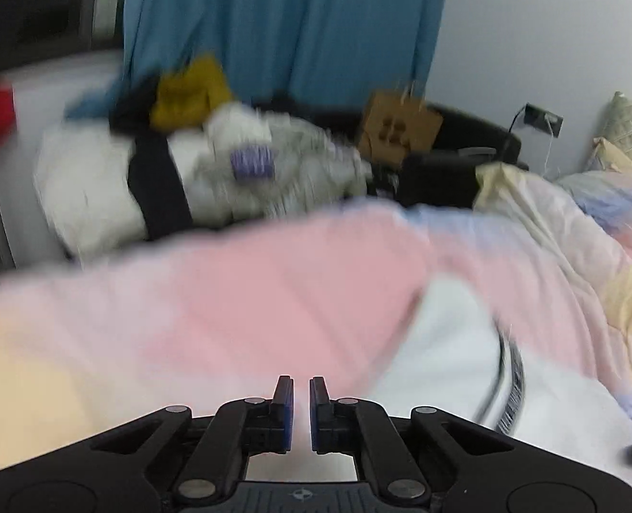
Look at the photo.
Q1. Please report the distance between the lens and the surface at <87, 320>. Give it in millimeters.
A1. 230mm

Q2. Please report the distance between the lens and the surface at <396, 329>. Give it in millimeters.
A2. 297mm

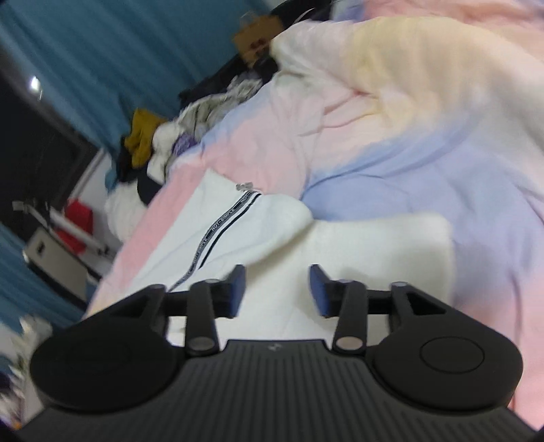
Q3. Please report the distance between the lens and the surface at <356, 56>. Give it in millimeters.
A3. 334mm

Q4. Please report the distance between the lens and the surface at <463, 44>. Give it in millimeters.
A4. 174mm

